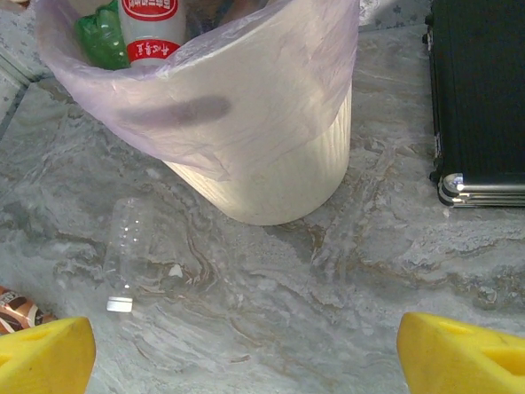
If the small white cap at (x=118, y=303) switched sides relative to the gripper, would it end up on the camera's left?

no

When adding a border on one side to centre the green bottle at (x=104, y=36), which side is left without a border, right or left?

right

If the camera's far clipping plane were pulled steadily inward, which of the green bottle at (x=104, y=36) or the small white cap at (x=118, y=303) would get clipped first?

the small white cap

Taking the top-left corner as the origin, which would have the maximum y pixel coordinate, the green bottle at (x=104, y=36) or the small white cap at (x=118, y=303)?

the small white cap

